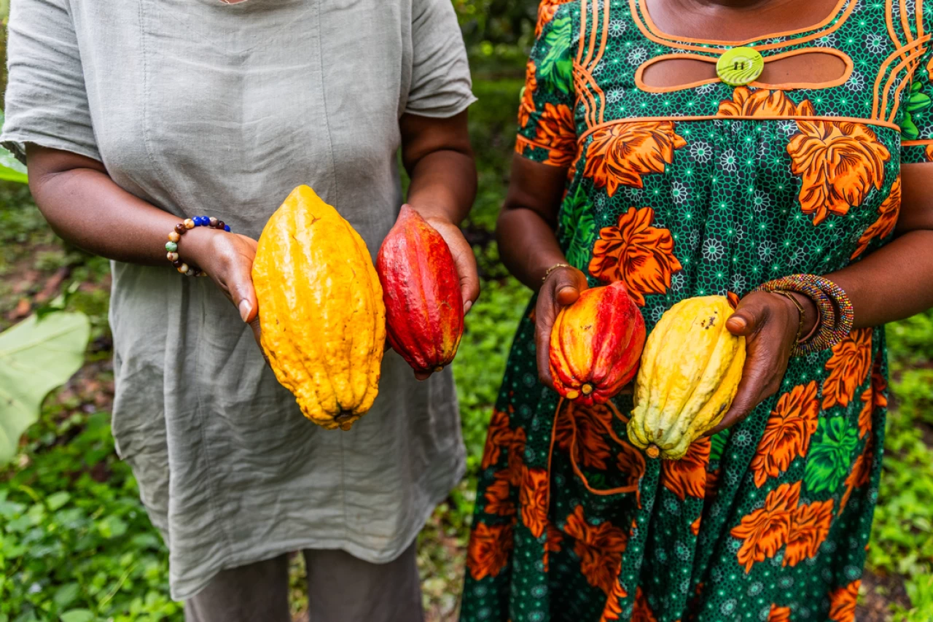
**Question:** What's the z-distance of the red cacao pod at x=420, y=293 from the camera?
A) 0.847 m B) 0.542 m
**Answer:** A

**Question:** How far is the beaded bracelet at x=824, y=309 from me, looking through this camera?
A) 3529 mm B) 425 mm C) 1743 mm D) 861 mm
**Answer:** D

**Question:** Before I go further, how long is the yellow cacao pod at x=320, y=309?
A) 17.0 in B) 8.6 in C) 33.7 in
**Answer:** B

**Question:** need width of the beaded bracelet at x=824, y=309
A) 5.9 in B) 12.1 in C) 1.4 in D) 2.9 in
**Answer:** D

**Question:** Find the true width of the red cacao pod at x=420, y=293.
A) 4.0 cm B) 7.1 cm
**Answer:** B

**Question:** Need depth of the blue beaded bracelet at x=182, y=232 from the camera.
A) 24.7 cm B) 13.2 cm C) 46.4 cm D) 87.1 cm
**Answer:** D

